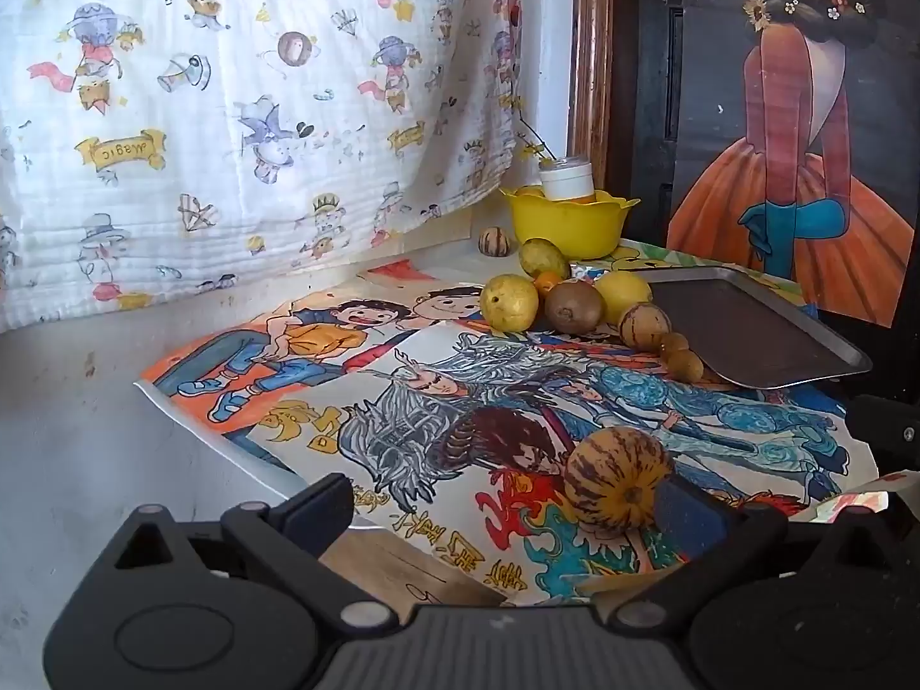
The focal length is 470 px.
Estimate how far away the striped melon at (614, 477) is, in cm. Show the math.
Physical span ≈ 4.9 cm
Endpoints: (597, 529), (632, 427)
Span in the image = √((632 - 597)² + (529 - 427)²) = 108 px
Distance from the camera = focal length × physical span / span in the image = 470 × 4.9 / 108 = 21.3 cm
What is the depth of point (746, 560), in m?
0.07
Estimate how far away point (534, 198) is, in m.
0.65
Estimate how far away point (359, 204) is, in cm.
43.6
